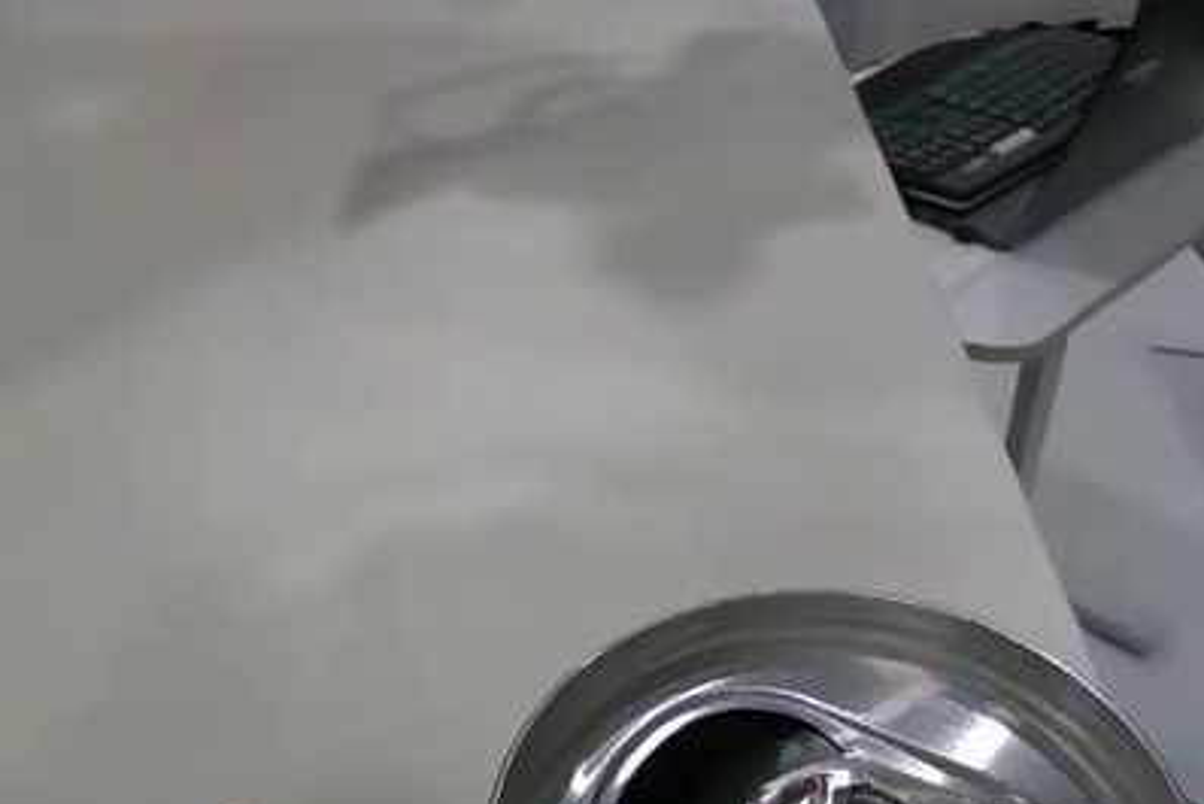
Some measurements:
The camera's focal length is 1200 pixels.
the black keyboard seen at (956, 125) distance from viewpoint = 90.9 cm
